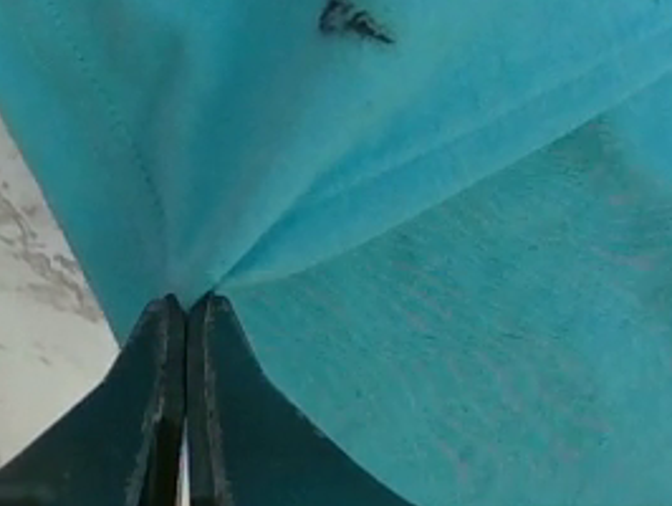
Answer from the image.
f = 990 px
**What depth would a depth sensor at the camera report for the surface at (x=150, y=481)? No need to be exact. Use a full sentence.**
The distance between the lens and the surface at (x=150, y=481) is 8 centimetres.

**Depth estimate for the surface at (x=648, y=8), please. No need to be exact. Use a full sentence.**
Measured from the camera, the surface at (x=648, y=8) is 16 centimetres away.

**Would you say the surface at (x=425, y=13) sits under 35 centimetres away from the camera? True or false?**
True.

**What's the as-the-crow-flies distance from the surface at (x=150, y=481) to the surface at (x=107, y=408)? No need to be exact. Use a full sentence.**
The surface at (x=107, y=408) lies at a distance from the surface at (x=150, y=481) of about 2 centimetres.

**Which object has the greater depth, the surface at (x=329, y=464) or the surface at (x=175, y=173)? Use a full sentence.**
Of the surface at (x=329, y=464) and the surface at (x=175, y=173), the camera is farther from the surface at (x=175, y=173).

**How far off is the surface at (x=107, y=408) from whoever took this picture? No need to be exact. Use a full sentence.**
The camera sees the surface at (x=107, y=408) at a depth of 10 centimetres.

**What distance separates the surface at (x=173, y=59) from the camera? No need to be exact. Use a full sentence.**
Along the camera's viewing axis, the surface at (x=173, y=59) is 16 centimetres out.

